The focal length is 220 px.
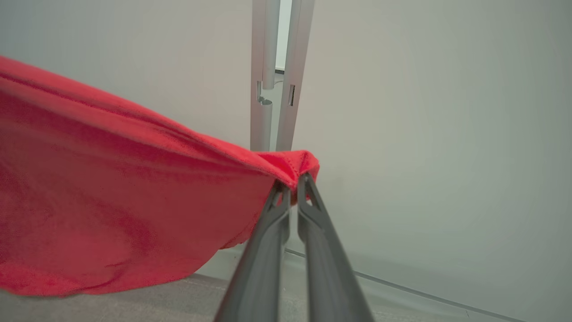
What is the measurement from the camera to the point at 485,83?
0.34 metres

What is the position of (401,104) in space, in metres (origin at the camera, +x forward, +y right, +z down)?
(0.389, 0.206, -0.098)

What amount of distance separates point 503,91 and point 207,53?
0.48 metres

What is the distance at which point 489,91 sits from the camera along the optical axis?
347 millimetres

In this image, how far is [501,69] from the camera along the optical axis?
1.076 feet

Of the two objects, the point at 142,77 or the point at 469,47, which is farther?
the point at 142,77

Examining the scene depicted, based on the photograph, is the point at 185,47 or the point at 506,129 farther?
the point at 506,129

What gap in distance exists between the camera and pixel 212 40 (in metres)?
0.33

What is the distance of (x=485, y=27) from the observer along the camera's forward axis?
30.2cm

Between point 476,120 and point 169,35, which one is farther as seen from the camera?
point 476,120

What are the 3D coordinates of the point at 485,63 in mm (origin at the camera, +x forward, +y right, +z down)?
(330, 311, -150)

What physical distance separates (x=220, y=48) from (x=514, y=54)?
449 millimetres

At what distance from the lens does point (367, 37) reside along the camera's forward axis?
34.4cm

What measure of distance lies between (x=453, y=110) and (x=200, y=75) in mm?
437

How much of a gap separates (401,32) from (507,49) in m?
0.16

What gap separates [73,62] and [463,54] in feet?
2.12

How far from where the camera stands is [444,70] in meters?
0.35

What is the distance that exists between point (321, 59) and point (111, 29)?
34.1 cm

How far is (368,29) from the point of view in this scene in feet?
1.10

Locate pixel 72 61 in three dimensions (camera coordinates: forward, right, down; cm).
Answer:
(36.5, -37.3, -17.3)

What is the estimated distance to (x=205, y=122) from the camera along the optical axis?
411 mm
